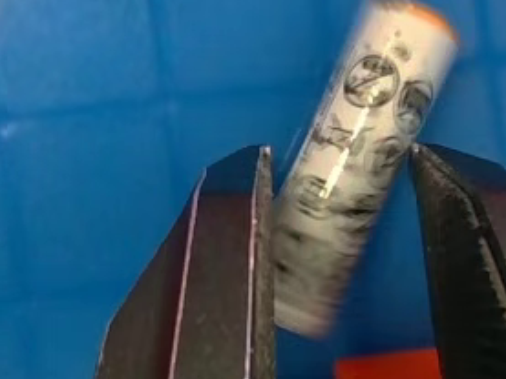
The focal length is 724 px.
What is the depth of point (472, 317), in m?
0.08
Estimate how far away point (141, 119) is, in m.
0.11
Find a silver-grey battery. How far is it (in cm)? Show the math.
Location: (360, 150)
Endpoints: (304, 144), (390, 183)
Apparent span = sqrt((390 - 304)^2 + (183 - 144)^2) = 94 px
Real span ≈ 1.4 cm
Distance from the camera = focal length * real span / apparent span = 724 * 1.4 / 94 = 10.8 cm
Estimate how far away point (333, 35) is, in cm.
11.5
